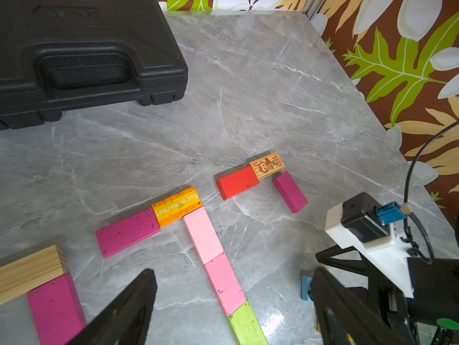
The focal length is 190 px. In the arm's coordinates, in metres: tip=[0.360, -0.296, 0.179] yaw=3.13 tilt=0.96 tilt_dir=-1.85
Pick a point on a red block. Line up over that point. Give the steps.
Red block: pixel (237, 182)
Going straight down, the gripper lands at: (186, 272)
Error right in the image ≈ 0.062 m
Error up in the image ≈ 0.112 m
Image right, in the arm's axes = (cos(yaw), sin(yaw)) = (cos(3.13), sin(3.13)) = (-1.000, 0.012)
Image up, in the arm's axes = (-sin(yaw), cos(yaw)) = (-0.012, -1.000)
Move = error right · image right + error up · image up = 0.062 · (-1.000, 0.012) + 0.112 · (-0.012, -1.000) = (-0.063, -0.111) m
Target = tip + move = (0.360, -0.296) + (-0.063, -0.111) = (0.297, -0.407) m
Distance to move = √((-0.063)² + (-0.111)²) = 0.128 m
Lined up already (within 0.02 m)? 0.128 ≥ 0.02, so no
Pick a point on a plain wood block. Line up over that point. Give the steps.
Plain wood block: pixel (4, 284)
Going straight down, the gripper lands at: (186, 272)
Error right in the image ≈ -0.160 m
Error up in the image ≈ -0.006 m
Image right, in the arm's axes = (cos(yaw), sin(yaw)) = (cos(3.13), sin(3.13)) = (-1.000, 0.012)
Image up, in the arm's axes = (-sin(yaw), cos(yaw)) = (-0.012, -1.000)
Move = error right · image right + error up · image up = -0.160 · (-1.000, 0.012) + (-0.006) · (-0.012, -1.000) = (0.160, 0.004) m
Target = tip + move = (0.360, -0.296) + (0.160, 0.004) = (0.520, -0.292) m
Distance to move = √(0.160² + 0.004²) = 0.160 m
Lined up already (within 0.02 m)? 0.160 ≥ 0.02, so no
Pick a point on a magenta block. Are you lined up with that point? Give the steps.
Magenta block: pixel (289, 189)
Going straight down, the gripper lands at: (186, 272)
Error right in the image ≈ 0.152 m
Error up in the image ≈ 0.112 m
Image right, in the arm's axes = (cos(yaw), sin(yaw)) = (cos(3.13), sin(3.13)) = (-1.000, 0.012)
Image up, in the arm's axes = (-sin(yaw), cos(yaw)) = (-0.012, -1.000)
Move = error right · image right + error up · image up = 0.152 · (-1.000, 0.012) + 0.112 · (-0.012, -1.000) = (-0.153, -0.110) m
Target = tip + move = (0.360, -0.296) + (-0.153, -0.110) = (0.207, -0.406) m
Distance to move = √((-0.153)² + (-0.110)²) = 0.188 m
Lined up (within 0.02 m)? 0.188 ≥ 0.02, so no
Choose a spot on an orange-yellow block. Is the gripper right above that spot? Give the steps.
Orange-yellow block: pixel (170, 210)
Going straight down, the gripper lands at: (186, 272)
Error right in the image ≈ -0.028 m
Error up in the image ≈ 0.066 m
Image right, in the arm's axes = (cos(yaw), sin(yaw)) = (cos(3.13), sin(3.13)) = (-1.000, 0.012)
Image up, in the arm's axes = (-sin(yaw), cos(yaw)) = (-0.012, -1.000)
Move = error right · image right + error up · image up = -0.028 · (-1.000, 0.012) + 0.066 · (-0.012, -1.000) = (0.027, -0.066) m
Target = tip + move = (0.360, -0.296) + (0.027, -0.066) = (0.387, -0.362) m
Distance to move = √(0.027² + (-0.066)²) = 0.071 m
Lined up (within 0.02 m)? 0.071 ≥ 0.02, so no
